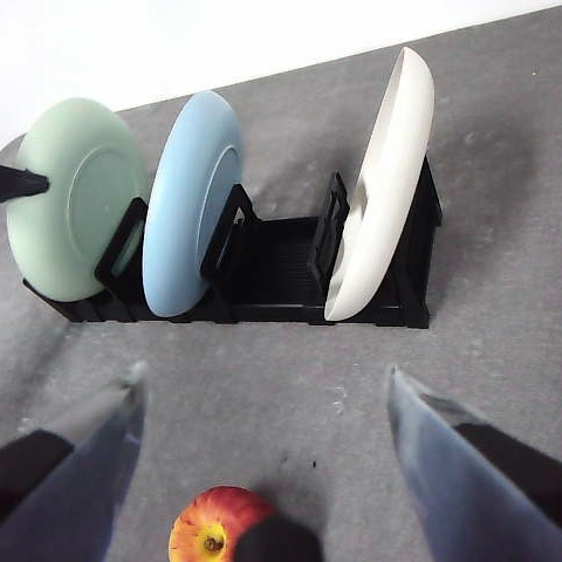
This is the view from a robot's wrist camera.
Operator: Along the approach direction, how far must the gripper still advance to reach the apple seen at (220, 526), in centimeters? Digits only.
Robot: 13.3
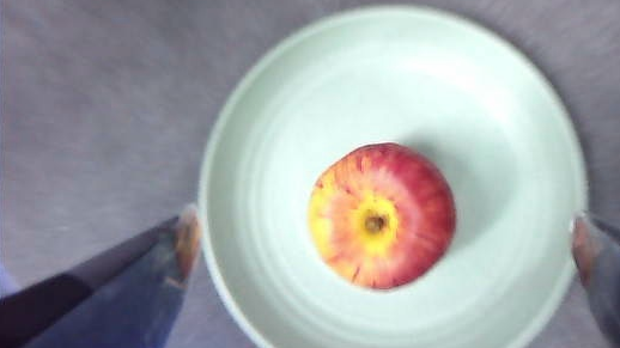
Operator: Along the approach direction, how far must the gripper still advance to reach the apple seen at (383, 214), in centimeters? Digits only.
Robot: 8.8
